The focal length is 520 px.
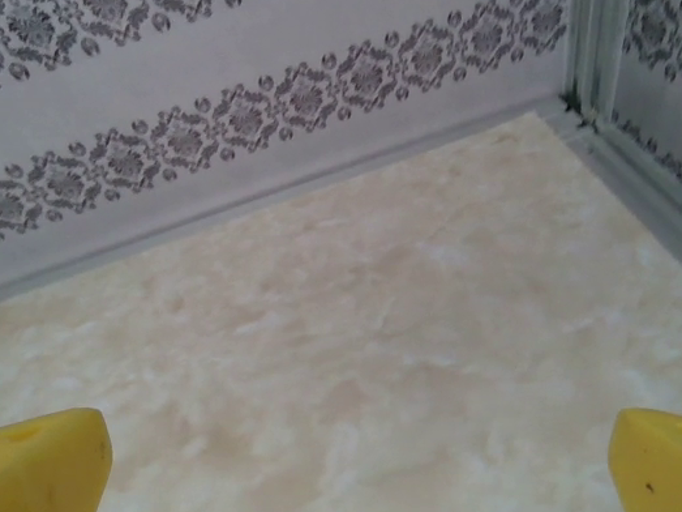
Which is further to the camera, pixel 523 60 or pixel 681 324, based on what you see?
pixel 523 60

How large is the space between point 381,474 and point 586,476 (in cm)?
11.5

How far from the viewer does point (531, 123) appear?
0.482 meters

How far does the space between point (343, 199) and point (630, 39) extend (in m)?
0.313

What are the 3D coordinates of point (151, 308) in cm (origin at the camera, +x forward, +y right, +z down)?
(43.1, -15.7, 4.4)

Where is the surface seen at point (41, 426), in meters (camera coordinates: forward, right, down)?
(0.084, -0.048, 0.027)

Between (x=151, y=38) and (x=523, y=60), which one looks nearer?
(x=151, y=38)

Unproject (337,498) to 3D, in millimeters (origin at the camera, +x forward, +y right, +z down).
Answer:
(304, -2, 142)

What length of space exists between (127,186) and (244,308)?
0.648 ft

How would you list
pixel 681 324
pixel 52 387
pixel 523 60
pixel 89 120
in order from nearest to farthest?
pixel 681 324 < pixel 52 387 < pixel 89 120 < pixel 523 60

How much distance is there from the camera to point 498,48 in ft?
1.677

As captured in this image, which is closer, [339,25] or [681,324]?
[681,324]

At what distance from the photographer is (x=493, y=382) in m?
0.328

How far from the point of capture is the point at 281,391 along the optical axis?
14.06 inches

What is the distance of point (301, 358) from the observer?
37.0 cm

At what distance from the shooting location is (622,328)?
0.331 meters

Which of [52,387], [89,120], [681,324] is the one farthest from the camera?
[89,120]

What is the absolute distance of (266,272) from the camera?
431 millimetres

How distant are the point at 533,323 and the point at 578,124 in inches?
11.28

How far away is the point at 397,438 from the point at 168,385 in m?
0.172

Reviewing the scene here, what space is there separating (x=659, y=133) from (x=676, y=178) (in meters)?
0.047

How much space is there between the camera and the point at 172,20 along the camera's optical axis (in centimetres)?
41.7

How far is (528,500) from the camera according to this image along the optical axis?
28.0 centimetres
